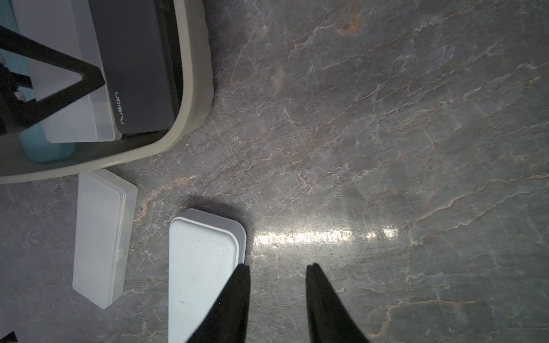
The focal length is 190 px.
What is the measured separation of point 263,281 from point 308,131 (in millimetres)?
179

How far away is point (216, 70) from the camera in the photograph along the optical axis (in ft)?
0.666

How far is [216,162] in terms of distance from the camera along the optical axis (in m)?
0.224

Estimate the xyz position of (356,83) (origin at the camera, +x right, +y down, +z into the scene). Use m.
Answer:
(0.074, -0.071, 0.175)

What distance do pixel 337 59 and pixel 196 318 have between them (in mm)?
312

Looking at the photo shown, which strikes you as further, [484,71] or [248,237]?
[248,237]

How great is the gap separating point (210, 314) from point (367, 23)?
0.703ft

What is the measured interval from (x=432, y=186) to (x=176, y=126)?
0.752 feet

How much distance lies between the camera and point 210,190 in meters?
0.233

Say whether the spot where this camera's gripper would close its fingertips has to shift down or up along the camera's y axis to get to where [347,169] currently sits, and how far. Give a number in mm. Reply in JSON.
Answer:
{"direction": "up", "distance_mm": 48}

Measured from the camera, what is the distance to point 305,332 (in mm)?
239

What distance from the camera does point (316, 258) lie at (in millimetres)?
217

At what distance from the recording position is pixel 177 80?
164mm

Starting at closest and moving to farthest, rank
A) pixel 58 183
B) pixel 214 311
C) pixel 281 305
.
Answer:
pixel 214 311 < pixel 281 305 < pixel 58 183

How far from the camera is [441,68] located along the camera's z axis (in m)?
0.158

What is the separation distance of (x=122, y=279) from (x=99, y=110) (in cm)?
25.7

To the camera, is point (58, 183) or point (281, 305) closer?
point (281, 305)

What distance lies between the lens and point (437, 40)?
0.510 feet

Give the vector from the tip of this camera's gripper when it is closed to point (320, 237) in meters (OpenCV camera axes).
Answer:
(0.049, 0.021, 0.115)

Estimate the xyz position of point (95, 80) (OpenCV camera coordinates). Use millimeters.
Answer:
(-141, -63, 150)

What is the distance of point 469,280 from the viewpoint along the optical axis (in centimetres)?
18.3

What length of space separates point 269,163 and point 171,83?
0.365 feet

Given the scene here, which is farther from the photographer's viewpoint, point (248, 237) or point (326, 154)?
point (248, 237)

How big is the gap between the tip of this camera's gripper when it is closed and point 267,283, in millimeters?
167

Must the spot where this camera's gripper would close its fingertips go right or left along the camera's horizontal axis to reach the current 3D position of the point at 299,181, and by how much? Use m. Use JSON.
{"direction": "right", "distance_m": 0.025}

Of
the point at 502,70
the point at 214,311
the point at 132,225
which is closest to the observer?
the point at 214,311

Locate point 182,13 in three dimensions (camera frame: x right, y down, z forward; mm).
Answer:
(-67, -103, 137)
